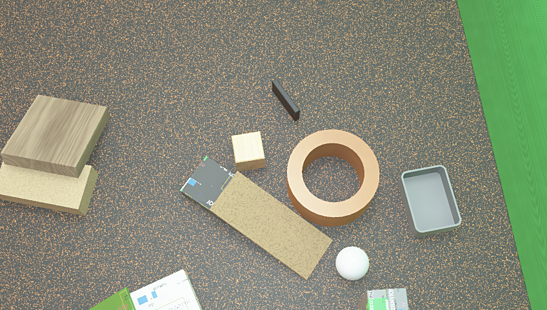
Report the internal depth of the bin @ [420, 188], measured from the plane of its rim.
2.3 cm
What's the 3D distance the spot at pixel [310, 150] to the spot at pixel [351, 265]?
14.7 cm
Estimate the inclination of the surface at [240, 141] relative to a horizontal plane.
0°
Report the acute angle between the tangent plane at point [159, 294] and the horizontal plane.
0°
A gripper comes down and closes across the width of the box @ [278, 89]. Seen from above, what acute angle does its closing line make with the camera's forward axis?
56°
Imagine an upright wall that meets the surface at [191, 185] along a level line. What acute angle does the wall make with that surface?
90°
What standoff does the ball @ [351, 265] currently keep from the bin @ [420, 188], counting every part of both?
6.8 cm
